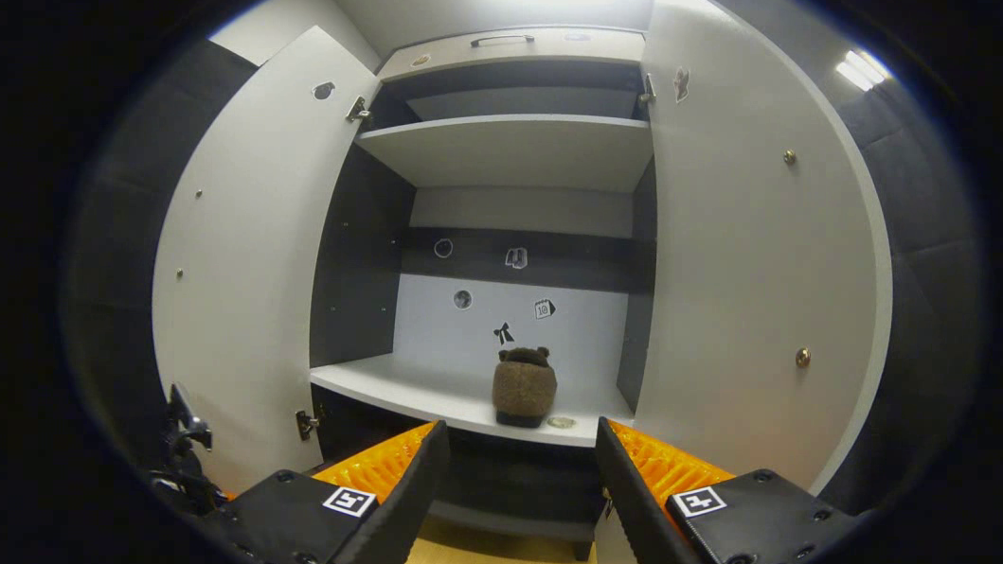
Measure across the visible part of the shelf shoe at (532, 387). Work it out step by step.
Real size ~ 7.9 cm
Edges: (492, 387), (557, 387)
Size in pixels = 557 - 492 = 65 px
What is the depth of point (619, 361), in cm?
55.8
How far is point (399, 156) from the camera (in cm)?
47.3
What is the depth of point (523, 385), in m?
0.332
